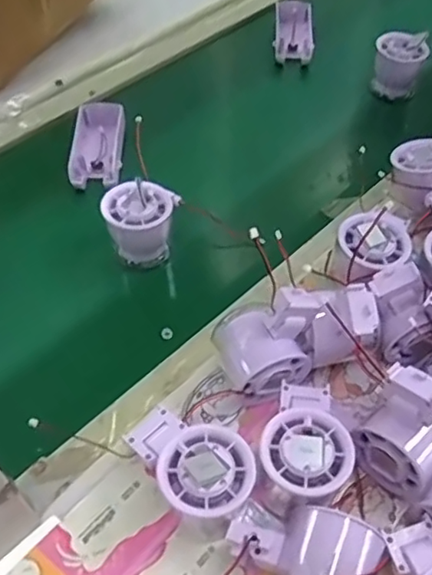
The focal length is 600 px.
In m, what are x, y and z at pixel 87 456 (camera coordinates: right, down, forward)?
(-0.090, 0.119, 0.423)

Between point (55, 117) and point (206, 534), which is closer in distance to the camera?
point (206, 534)

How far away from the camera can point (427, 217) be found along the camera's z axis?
20.95 inches

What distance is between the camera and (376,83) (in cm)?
72.3

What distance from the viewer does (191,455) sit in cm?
36.9

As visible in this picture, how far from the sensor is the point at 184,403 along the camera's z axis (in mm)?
443

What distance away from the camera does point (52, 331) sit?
55.8 centimetres

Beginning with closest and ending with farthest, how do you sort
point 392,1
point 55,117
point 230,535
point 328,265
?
point 230,535, point 328,265, point 55,117, point 392,1

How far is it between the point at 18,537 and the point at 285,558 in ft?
0.551

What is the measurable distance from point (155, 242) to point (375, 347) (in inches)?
8.55

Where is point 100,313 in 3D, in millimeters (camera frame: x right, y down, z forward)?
(-108, 25, 577)

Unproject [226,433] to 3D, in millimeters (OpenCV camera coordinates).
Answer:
(7, 93, 377)

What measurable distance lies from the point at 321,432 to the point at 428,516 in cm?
8.4

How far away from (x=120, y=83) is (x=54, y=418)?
40.0 centimetres

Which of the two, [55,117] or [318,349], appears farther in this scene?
[55,117]

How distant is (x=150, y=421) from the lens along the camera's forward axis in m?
0.400

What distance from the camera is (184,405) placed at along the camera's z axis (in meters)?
0.443

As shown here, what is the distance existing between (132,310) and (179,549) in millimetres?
257

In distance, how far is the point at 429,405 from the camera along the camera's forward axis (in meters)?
0.354

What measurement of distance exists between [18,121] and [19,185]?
0.092 metres

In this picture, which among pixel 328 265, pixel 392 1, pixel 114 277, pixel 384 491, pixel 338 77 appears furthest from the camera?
pixel 338 77

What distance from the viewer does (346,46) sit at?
5.374ft
